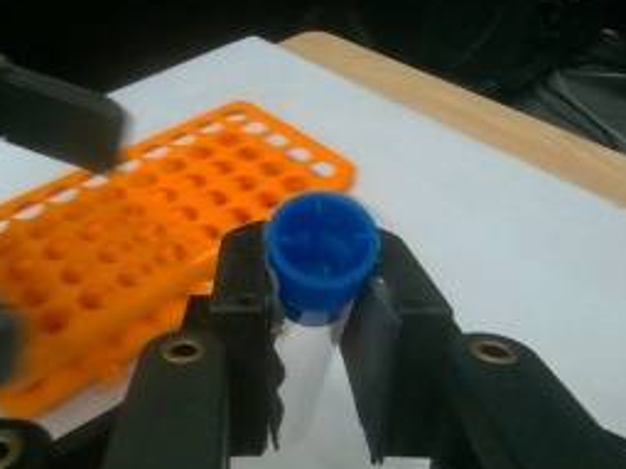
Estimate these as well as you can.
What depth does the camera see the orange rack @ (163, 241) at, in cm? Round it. The depth is 29 cm.
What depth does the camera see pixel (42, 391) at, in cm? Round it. Somewhere near 25 cm.
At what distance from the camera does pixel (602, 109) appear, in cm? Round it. It's roughly 171 cm from the lens.
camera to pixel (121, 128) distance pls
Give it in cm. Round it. The camera is 17 cm from pixel (121, 128).
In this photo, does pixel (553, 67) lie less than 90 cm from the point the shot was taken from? no
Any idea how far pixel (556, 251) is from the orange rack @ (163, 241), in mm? 248 mm
